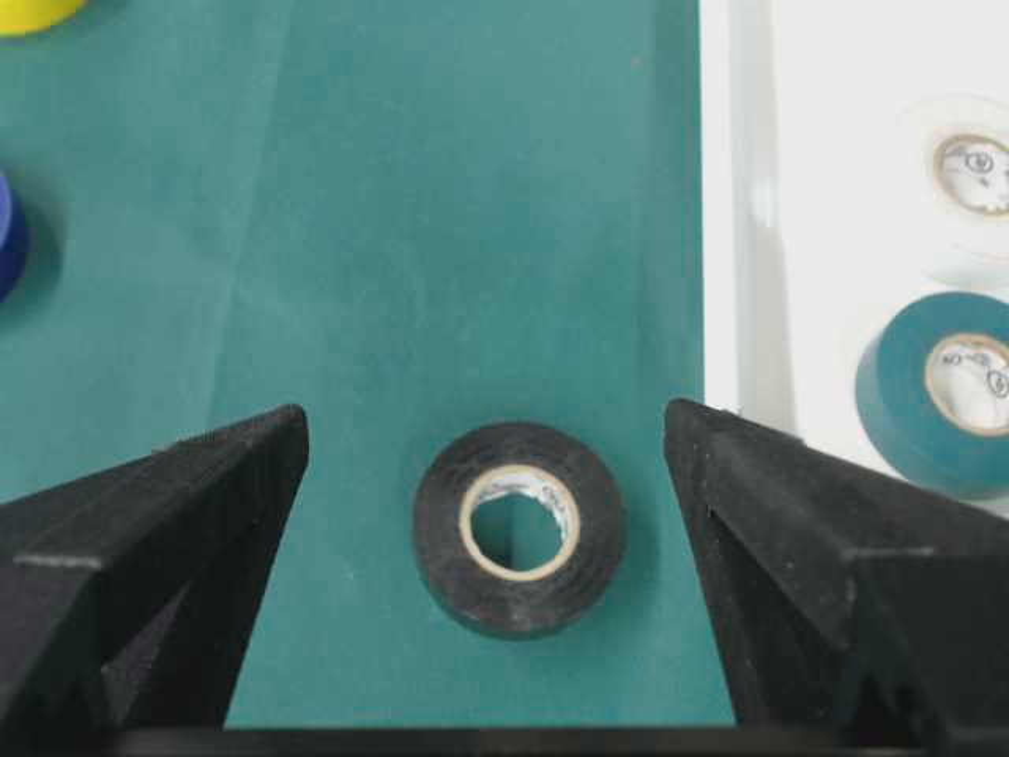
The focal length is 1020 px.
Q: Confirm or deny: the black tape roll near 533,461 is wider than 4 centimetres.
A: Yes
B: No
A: A
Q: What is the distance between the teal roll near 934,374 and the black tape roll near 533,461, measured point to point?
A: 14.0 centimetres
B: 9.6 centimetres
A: A
